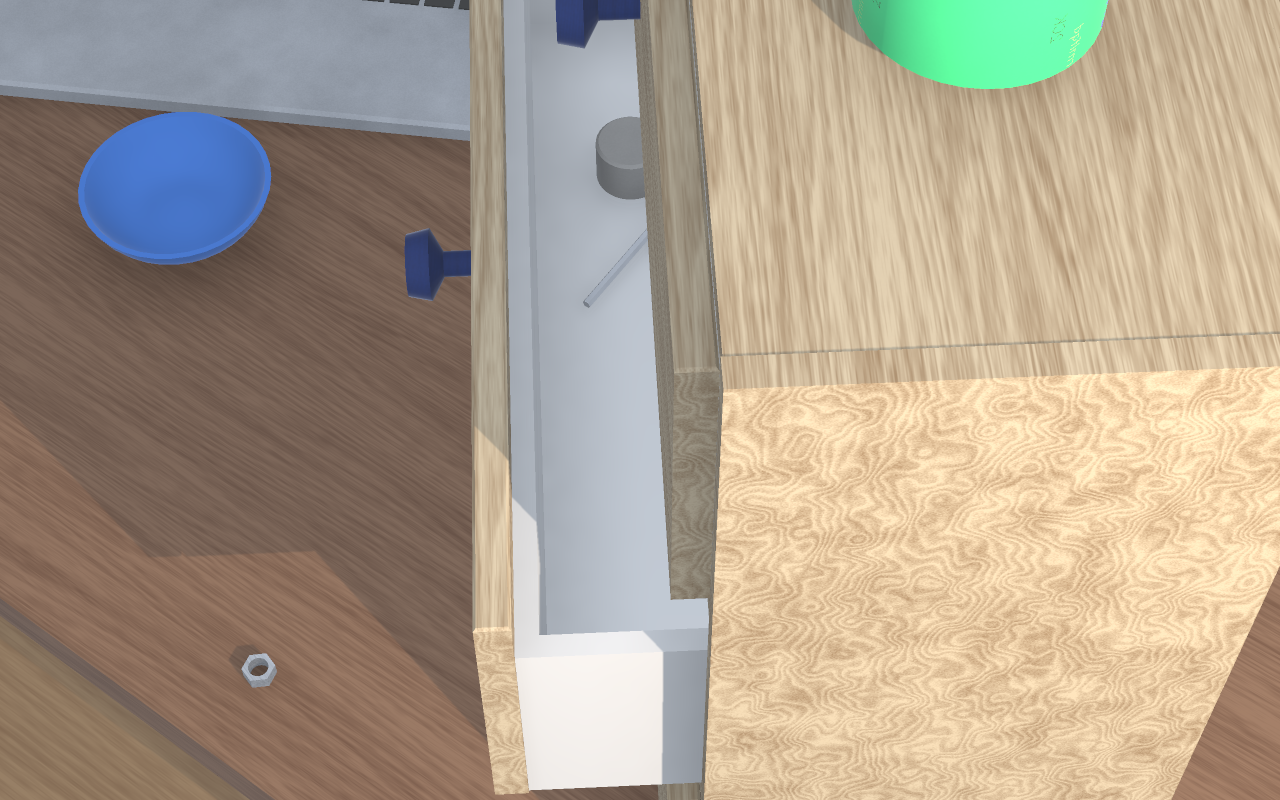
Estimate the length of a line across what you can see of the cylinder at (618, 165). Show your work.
Real size ~ 3.3 cm
Edges: (616, 119), (621, 198)
Apparent size = sqrt((621 - 616)**2 + (198 - 119)**2) = 79 px
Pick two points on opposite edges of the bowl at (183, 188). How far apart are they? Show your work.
Real size ~ 9.5 cm
Edges: (78, 188), (269, 188)
Apparent size = 269 - 78 = 191 px
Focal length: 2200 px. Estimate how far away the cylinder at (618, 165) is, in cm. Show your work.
Depth = focal length * real size / apparent size = 2200 * 3.3 / 79 = 91.9 cm
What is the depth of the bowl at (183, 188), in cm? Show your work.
Depth = focal length * real size / apparent size = 2200 * 9.5 / 191 = 109.4 cm
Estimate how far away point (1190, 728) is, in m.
0.731
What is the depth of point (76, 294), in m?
1.097
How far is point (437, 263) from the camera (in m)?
0.835
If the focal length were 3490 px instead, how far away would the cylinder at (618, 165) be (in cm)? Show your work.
Depth = focal length * real size / apparent size = 3490 * 3.3 / 79 = 145.8 cm
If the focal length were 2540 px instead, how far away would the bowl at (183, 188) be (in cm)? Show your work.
Depth = focal length * real size / apparent size = 2540 * 9.5 / 191 = 126.3 cm
